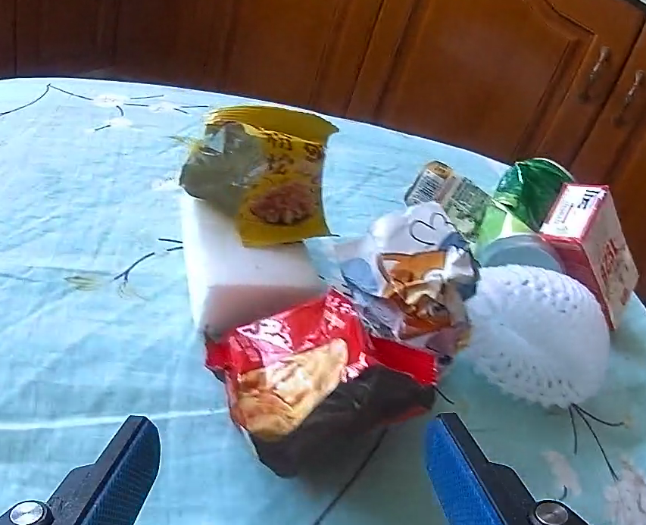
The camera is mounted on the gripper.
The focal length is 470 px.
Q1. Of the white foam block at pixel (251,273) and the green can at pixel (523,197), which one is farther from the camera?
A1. The more distant is the green can.

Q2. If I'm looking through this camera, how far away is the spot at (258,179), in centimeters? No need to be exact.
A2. It's 18 centimeters away.

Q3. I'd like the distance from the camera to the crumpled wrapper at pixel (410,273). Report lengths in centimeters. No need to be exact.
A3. Looks like 17 centimeters.

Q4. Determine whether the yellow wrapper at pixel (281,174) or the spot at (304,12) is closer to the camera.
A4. The nearer one is the yellow wrapper at pixel (281,174).

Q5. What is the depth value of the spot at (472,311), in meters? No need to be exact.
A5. Its depth is about 0.18 meters.

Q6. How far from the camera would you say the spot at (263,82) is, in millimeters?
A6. Maybe 1074 millimeters.

